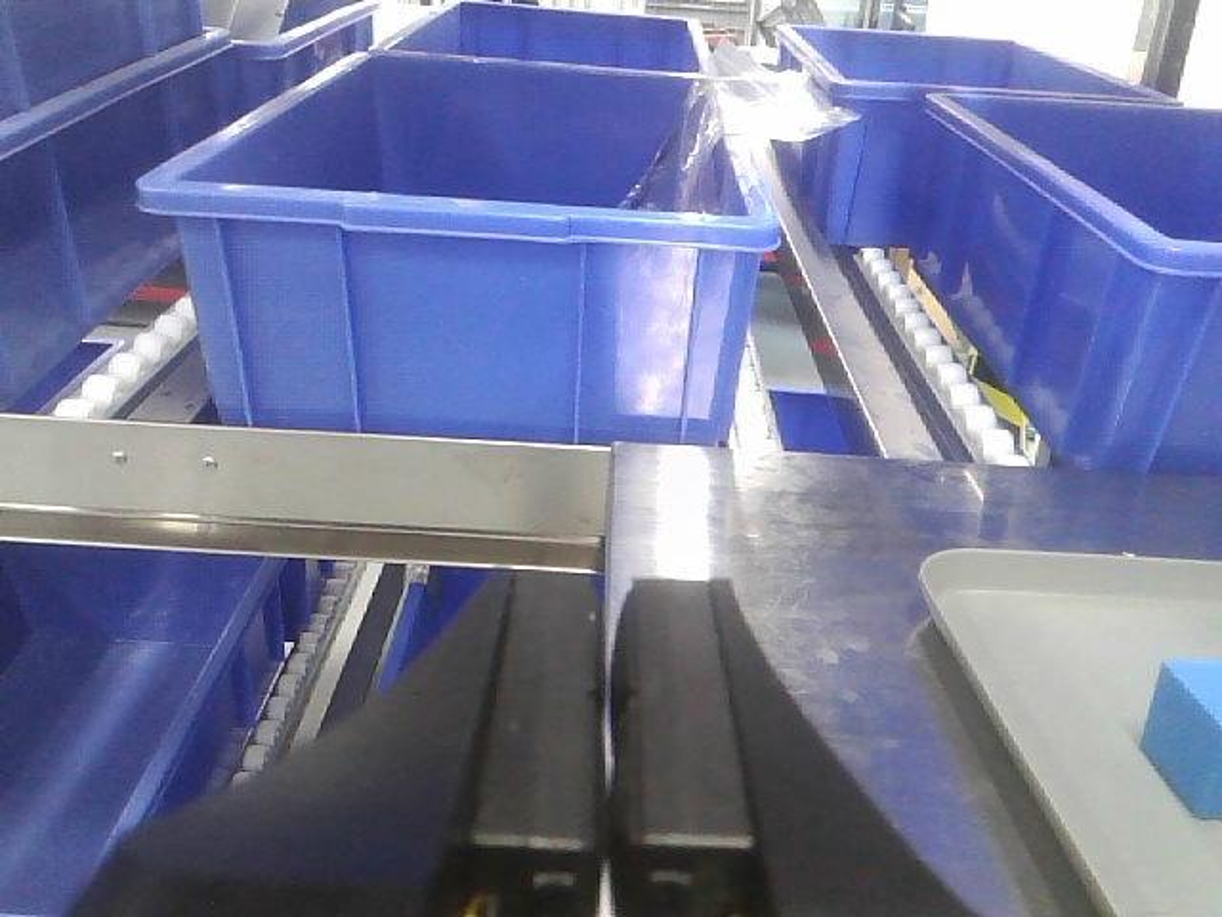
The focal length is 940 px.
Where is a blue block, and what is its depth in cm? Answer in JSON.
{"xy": [1192, 736], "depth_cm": 29.3}
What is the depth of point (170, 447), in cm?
58.0
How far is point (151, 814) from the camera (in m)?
0.842
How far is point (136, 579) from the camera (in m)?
1.122
